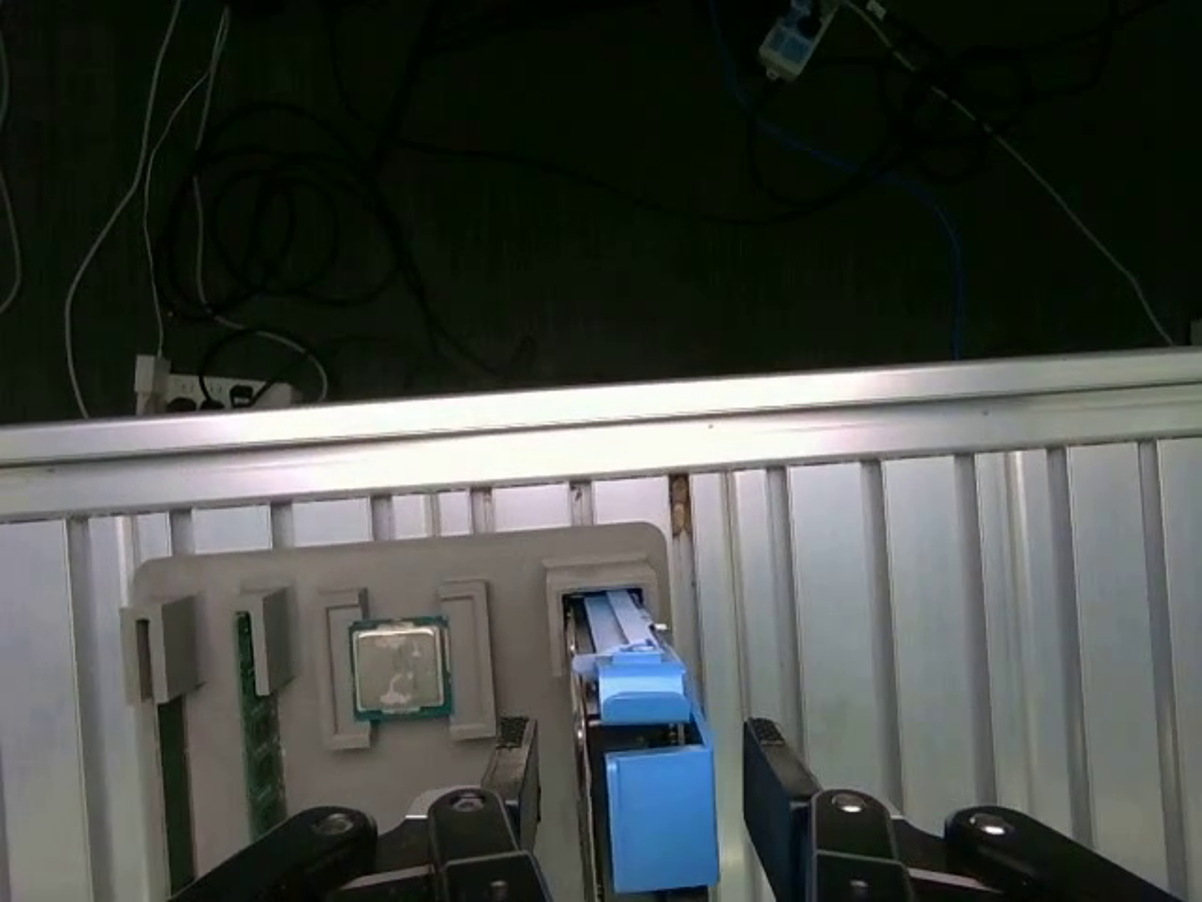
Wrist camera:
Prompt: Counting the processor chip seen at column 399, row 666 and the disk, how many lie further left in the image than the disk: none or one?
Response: One

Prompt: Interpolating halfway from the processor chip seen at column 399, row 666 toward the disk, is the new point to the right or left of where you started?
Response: Right

